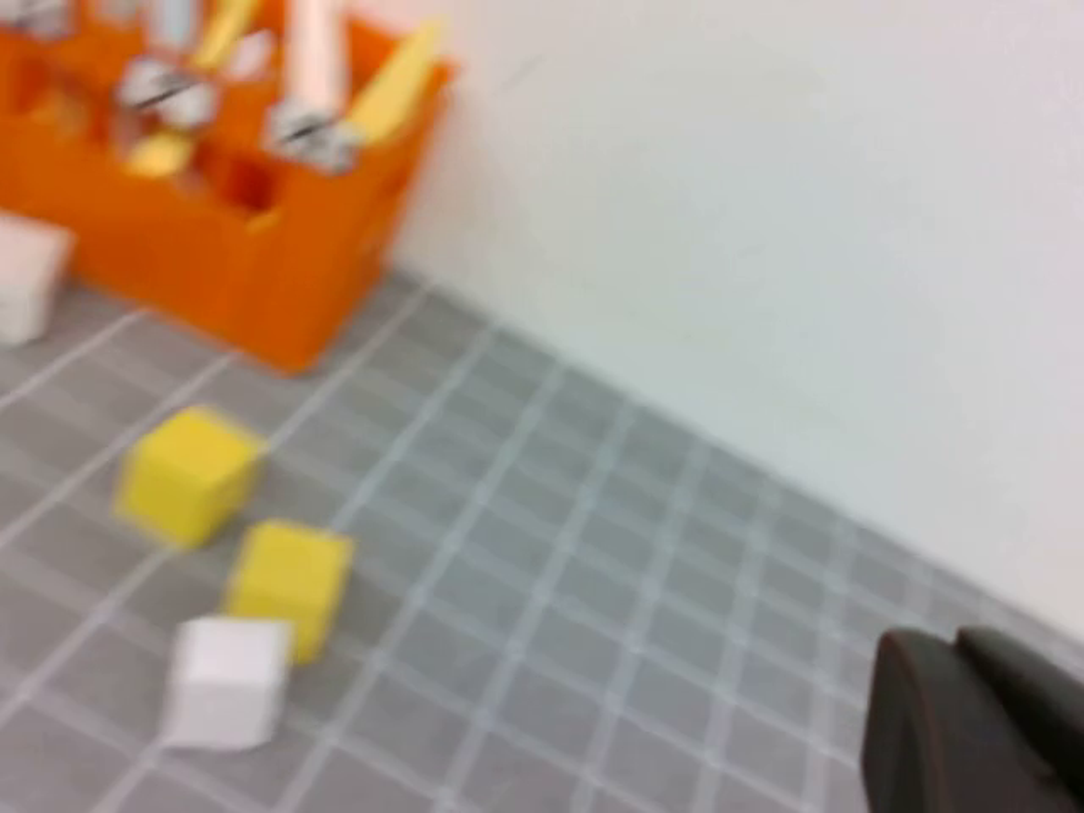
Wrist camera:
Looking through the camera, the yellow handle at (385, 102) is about 48.1 cm away.
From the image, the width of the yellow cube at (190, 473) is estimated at 5.3 cm.
